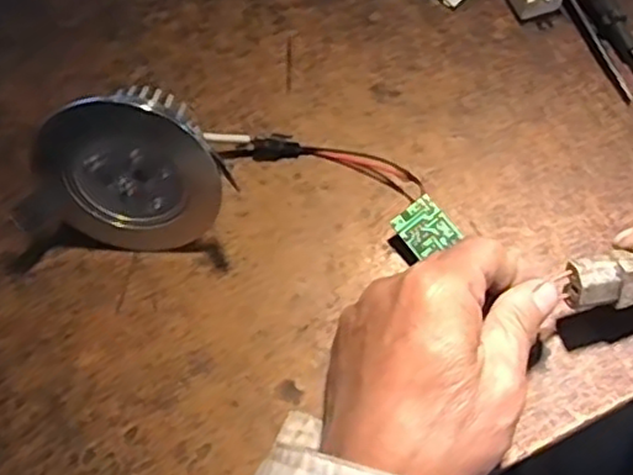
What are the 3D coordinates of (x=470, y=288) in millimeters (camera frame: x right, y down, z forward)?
(60, 20, 277)

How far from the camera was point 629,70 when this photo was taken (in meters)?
0.40

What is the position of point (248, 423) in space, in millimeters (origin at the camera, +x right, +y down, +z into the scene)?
(-30, 84, 331)

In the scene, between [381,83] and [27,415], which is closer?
[27,415]

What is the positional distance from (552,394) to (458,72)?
0.19 meters

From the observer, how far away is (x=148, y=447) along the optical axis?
33.1 cm

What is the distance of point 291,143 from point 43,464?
0.19m

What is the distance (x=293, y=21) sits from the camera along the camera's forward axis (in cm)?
42.2

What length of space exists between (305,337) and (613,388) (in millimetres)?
148

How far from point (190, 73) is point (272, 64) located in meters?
0.04

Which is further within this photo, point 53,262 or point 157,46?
point 157,46

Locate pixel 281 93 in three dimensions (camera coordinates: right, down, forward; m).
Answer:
(-0.018, -0.080, 0.403)

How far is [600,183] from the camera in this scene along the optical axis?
369 millimetres

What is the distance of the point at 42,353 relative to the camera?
13.83 inches

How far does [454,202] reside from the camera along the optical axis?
370 millimetres

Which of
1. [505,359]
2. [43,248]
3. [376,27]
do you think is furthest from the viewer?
[376,27]

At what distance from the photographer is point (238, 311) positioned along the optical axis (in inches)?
13.92

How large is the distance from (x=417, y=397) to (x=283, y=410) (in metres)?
0.09

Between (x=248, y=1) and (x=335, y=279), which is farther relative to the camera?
(x=248, y=1)

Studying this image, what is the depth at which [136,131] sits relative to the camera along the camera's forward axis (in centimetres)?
32.2

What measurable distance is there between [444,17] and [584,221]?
0.15m

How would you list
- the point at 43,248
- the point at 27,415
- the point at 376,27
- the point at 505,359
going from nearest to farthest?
the point at 505,359 → the point at 27,415 → the point at 43,248 → the point at 376,27

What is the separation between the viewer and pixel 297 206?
14.77 inches
